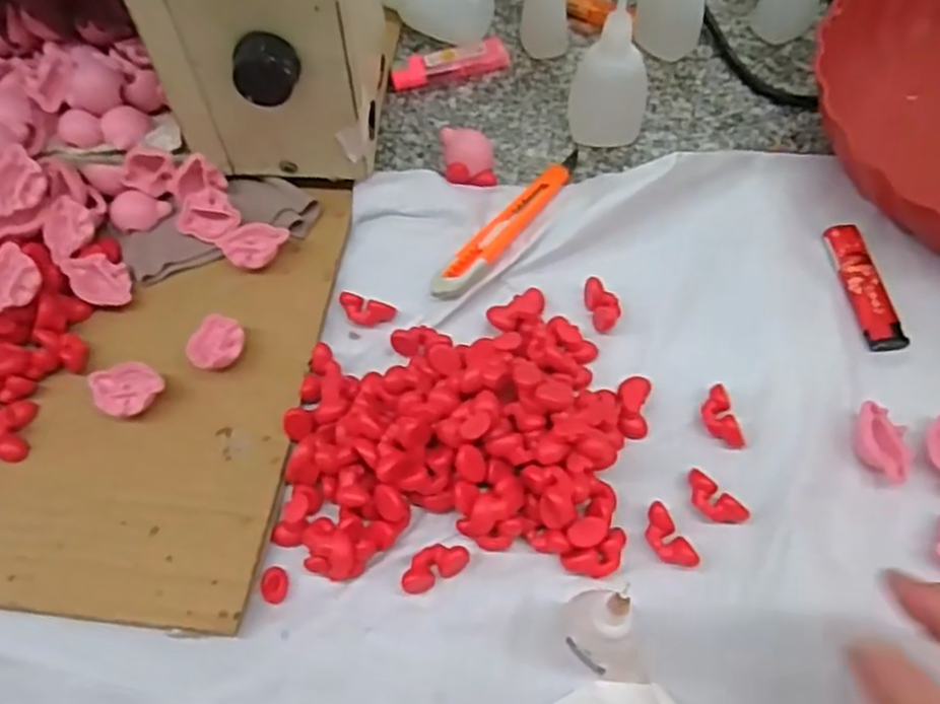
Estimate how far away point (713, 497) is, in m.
0.336
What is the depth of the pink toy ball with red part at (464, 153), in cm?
44.2
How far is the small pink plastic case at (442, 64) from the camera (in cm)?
49.2
